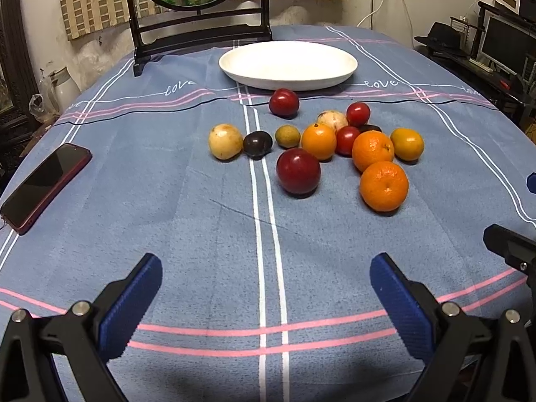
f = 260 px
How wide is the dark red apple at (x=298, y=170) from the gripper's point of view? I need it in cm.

My estimate is 3.8 cm.

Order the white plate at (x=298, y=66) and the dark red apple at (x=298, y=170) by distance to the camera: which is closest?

That would be the dark red apple.

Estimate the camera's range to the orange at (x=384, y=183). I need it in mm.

About 198 mm.

